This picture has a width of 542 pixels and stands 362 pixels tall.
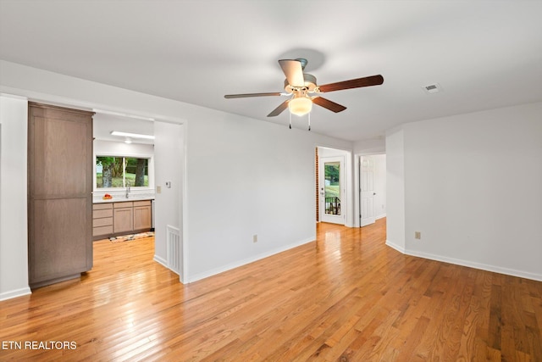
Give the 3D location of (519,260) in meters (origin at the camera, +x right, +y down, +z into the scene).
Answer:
(3.54, 1.13, 3.42)

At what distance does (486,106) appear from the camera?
3451 millimetres

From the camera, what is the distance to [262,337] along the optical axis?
213 cm

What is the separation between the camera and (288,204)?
4746 millimetres

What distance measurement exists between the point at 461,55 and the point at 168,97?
3042 mm

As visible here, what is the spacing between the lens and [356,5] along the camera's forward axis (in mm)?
1411

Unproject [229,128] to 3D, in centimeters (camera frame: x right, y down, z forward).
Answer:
(-65, -82, 374)

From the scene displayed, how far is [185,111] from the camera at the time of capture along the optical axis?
10.6 feet

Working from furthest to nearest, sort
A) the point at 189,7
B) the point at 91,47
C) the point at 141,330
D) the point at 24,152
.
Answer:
the point at 24,152 > the point at 141,330 > the point at 91,47 > the point at 189,7

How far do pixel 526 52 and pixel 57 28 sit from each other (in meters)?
3.56

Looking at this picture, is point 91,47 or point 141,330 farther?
point 141,330

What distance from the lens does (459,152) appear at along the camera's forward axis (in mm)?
3895

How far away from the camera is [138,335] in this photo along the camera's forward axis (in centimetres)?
215

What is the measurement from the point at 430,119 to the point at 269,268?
12.2 ft

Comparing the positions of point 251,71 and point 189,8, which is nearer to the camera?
point 189,8

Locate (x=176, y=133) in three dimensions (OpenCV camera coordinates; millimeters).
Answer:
(-1438, -722, 3652)

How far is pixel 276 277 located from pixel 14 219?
10.7 feet

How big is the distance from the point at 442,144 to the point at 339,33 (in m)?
3.41

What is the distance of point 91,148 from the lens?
3484 millimetres

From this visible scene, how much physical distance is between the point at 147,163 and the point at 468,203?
24.5 feet

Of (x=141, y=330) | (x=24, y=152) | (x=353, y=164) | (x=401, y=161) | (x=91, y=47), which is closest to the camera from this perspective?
(x=91, y=47)

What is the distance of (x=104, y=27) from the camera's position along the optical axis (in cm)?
162

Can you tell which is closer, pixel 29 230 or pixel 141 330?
pixel 141 330
